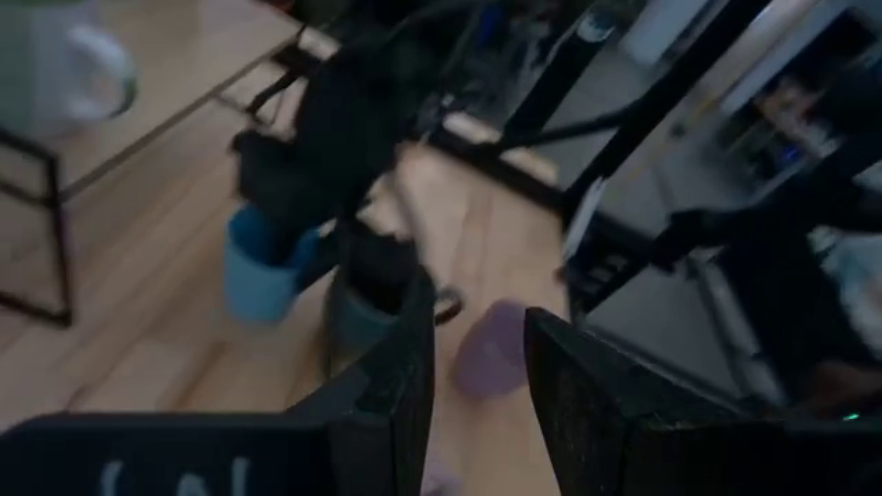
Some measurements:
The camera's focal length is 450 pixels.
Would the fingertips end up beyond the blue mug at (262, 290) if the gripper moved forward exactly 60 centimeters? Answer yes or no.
Yes

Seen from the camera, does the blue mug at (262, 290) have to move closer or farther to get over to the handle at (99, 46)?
closer

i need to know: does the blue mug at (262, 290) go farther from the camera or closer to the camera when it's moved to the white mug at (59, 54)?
closer

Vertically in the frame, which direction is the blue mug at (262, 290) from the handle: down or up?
down

